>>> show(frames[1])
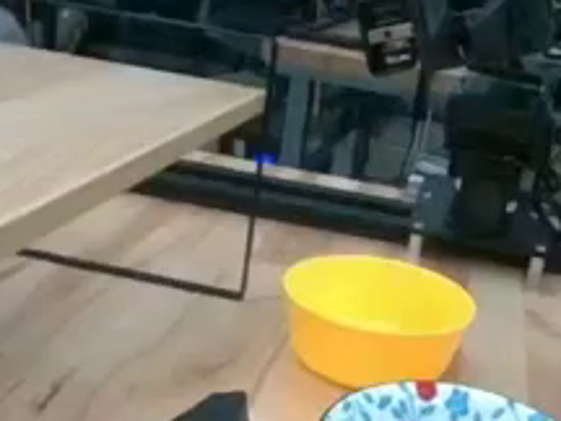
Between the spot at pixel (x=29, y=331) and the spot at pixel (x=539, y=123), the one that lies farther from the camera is the spot at pixel (x=539, y=123).
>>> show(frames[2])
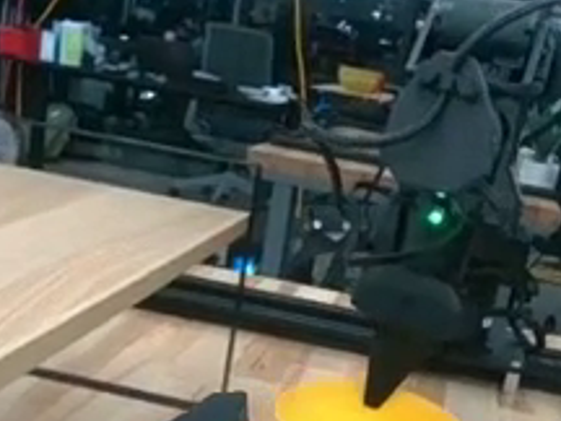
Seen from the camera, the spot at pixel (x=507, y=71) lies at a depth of 51 cm.
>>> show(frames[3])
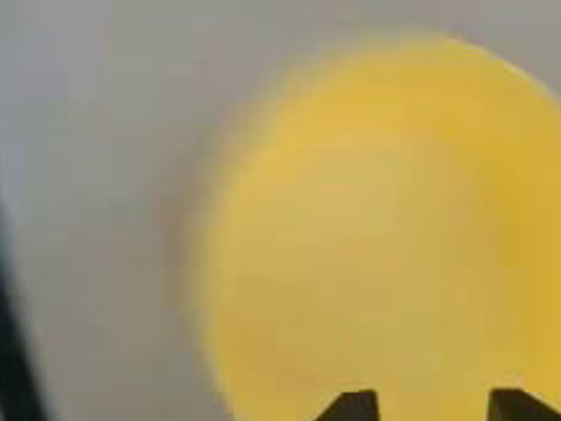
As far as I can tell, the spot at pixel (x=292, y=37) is 23 cm from the camera.
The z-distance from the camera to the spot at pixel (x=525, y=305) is 22 cm.
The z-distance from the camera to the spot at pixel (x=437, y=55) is 19 cm.
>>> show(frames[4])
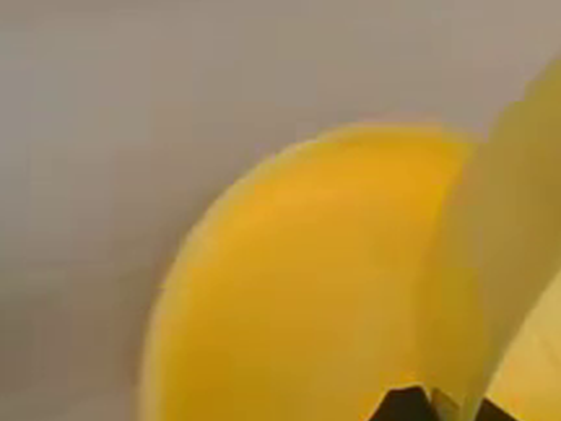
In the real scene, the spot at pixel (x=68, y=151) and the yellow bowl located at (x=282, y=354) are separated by 7 cm, point to point.
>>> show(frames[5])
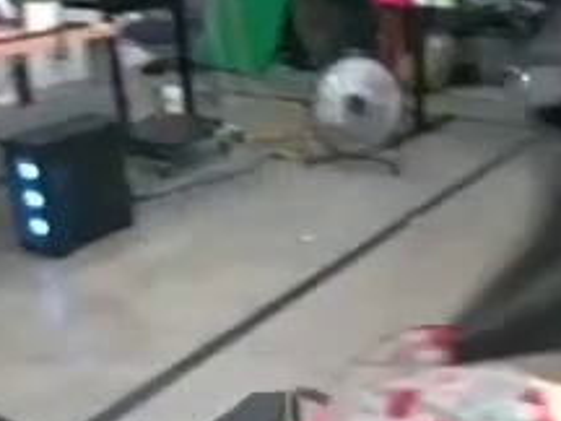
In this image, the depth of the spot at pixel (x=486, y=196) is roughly 397 cm.
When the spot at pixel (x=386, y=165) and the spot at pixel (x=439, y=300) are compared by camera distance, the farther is the spot at pixel (x=386, y=165).
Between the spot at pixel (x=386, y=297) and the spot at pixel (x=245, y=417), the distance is 301 cm.
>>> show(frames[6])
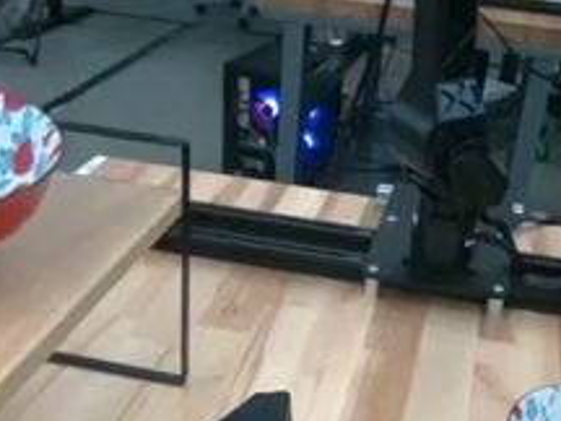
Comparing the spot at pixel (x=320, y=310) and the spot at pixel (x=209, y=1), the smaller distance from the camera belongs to the spot at pixel (x=320, y=310).
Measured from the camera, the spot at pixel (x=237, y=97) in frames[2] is 429 cm away.
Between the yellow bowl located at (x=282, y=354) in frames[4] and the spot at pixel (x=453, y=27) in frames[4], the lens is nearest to the yellow bowl located at (x=282, y=354) in frames[4].
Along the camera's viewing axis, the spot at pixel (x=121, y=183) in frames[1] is 35 cm out.
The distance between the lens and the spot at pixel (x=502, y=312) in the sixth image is 70 cm.
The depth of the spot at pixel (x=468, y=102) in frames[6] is 65 cm.
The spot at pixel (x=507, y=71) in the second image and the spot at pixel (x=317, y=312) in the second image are 36 cm apart.
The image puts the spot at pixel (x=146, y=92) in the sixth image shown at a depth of 376 cm.
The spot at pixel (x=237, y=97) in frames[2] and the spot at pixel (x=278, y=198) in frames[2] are 205 cm apart.
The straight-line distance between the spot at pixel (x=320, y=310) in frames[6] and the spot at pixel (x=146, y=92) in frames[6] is 318 cm.
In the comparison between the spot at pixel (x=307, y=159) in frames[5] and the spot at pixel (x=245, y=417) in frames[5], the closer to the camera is the spot at pixel (x=245, y=417) in frames[5].
